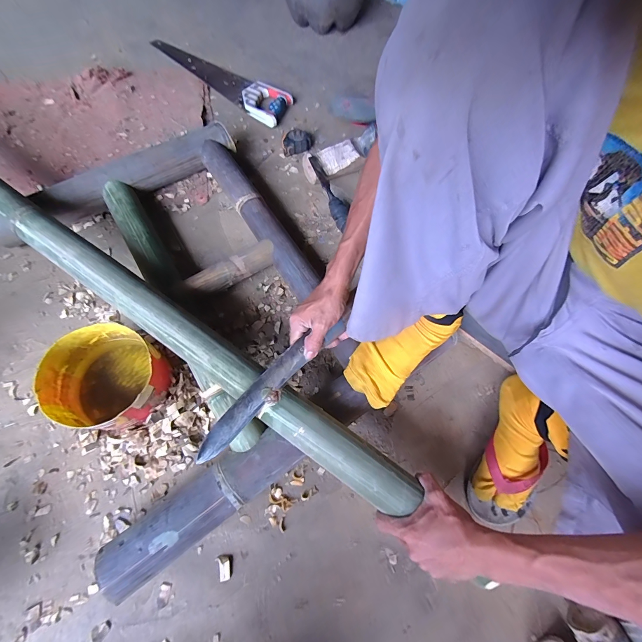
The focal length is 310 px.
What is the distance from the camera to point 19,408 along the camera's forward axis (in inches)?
19.90

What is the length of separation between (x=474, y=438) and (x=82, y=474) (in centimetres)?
63.2

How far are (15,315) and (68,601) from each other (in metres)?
0.469

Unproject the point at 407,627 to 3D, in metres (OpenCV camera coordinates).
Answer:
(0.119, 0.419, 0.426)

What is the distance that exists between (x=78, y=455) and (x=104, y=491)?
0.234 ft

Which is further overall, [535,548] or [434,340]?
[434,340]

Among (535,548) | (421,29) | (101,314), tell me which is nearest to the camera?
(421,29)

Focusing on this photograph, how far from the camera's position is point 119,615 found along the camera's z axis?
41.0 centimetres

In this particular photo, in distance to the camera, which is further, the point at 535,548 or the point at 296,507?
the point at 296,507

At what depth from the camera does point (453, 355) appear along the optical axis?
59.4 cm

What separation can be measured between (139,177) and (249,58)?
51.3 centimetres

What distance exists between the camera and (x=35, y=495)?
1.505 ft

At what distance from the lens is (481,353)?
595mm

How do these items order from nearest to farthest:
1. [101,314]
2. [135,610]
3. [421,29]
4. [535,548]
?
[421,29], [535,548], [135,610], [101,314]

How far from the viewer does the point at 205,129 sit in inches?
25.81

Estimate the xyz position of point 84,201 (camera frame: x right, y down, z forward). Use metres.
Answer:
(-0.463, -0.233, 0.609)

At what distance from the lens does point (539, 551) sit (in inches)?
11.45

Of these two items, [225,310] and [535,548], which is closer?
[535,548]

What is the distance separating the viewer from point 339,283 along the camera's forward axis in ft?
1.355

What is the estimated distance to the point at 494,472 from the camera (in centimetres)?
48.1

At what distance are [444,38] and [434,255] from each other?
0.146m

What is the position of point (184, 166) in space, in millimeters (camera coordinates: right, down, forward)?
(-290, -329, 664)

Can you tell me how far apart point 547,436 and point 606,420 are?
0.142 meters
